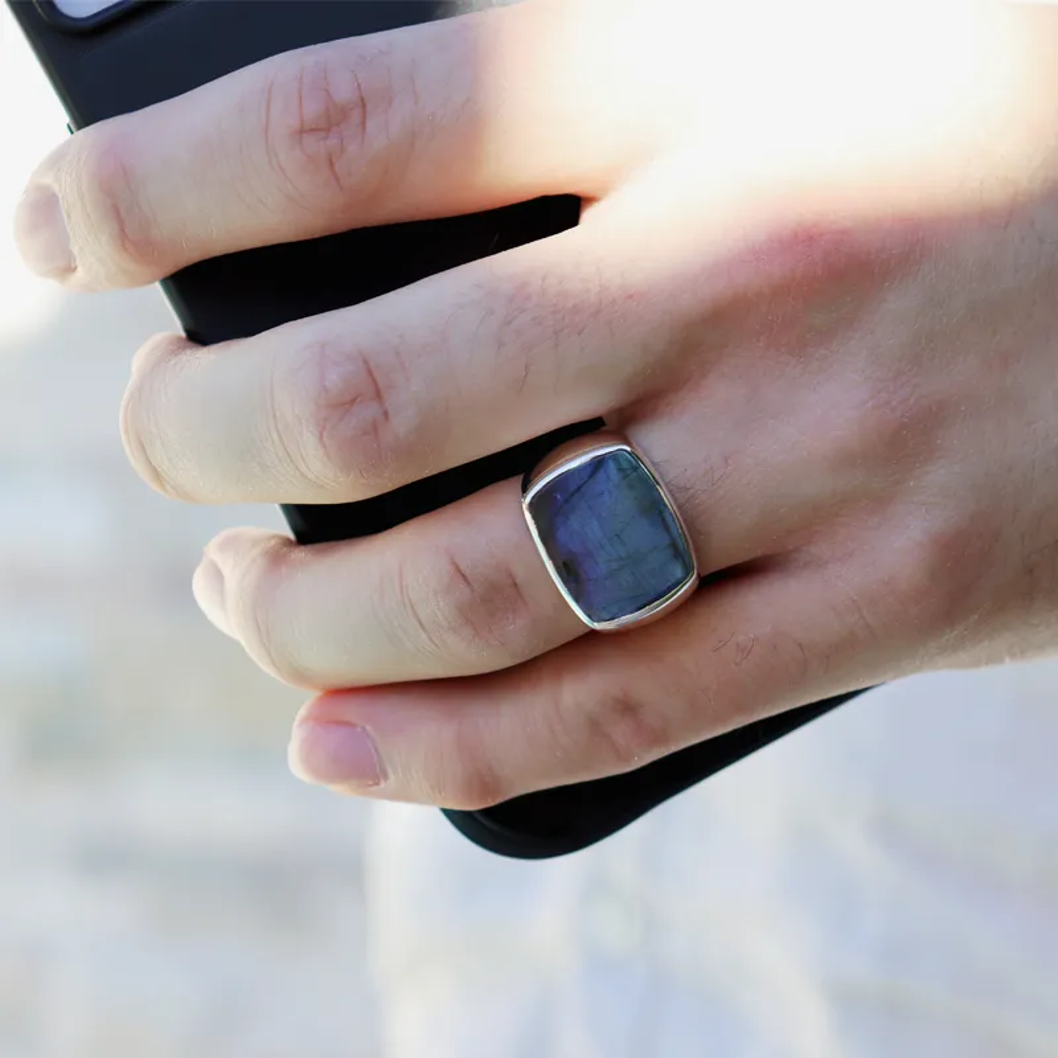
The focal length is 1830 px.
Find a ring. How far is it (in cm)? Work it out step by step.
Pixel: (609, 533)
Edge pixels: (561, 446), (656, 618)
Span in pixels = √((656 - 561)² + (618 - 446)²) = 196 px
Real span ≈ 2.4 cm
Depth = focal length × real span / span in pixels = 1830 × 2.4 / 196 = 22.4 cm
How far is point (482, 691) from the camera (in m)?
0.247
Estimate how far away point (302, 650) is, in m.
0.243
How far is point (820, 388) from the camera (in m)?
0.230
